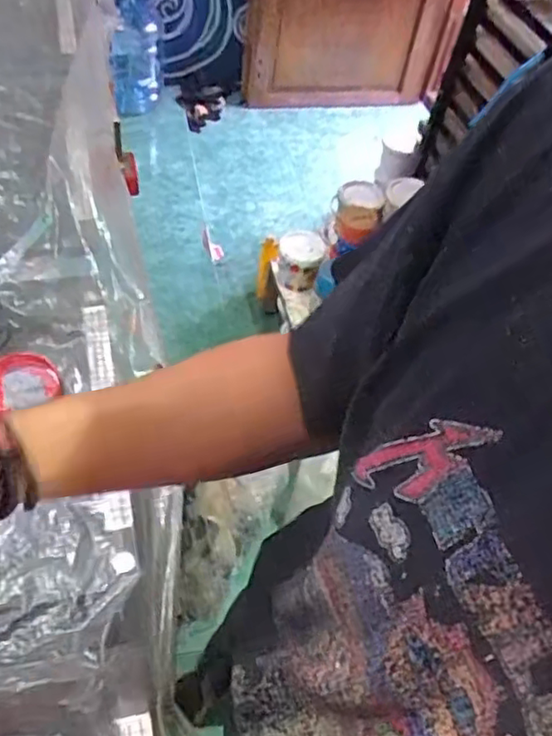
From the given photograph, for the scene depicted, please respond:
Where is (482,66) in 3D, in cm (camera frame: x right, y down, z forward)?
(50.1, -73.4, 163.2)

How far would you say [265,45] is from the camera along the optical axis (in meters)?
2.588

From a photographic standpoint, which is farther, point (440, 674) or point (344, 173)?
point (344, 173)

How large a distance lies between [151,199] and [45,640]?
76.97 inches

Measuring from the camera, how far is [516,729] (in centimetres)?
22.0

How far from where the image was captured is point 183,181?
244.6cm

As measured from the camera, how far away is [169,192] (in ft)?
7.823

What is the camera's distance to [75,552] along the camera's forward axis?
660mm

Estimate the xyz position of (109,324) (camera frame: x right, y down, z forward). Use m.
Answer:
(-0.222, -0.058, 0.865)

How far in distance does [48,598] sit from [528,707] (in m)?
0.530

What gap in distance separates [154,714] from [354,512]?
1.332 feet

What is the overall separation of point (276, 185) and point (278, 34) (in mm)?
602

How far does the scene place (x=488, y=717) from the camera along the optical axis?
23.3 centimetres

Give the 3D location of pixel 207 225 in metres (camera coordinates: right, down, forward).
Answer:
(-0.255, -0.530, 2.432)

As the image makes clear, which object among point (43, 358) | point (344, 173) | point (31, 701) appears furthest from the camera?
point (344, 173)

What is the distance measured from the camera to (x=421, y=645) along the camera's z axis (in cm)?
25.2

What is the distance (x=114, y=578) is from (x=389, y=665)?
0.450m

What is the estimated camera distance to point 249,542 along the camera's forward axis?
1.062m

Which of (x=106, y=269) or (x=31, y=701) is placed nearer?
(x=31, y=701)

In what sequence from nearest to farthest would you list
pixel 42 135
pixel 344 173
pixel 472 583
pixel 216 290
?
pixel 472 583, pixel 42 135, pixel 216 290, pixel 344 173

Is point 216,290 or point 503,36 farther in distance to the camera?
point 216,290

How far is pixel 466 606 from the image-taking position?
0.768ft

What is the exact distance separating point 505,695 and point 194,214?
7.597 feet
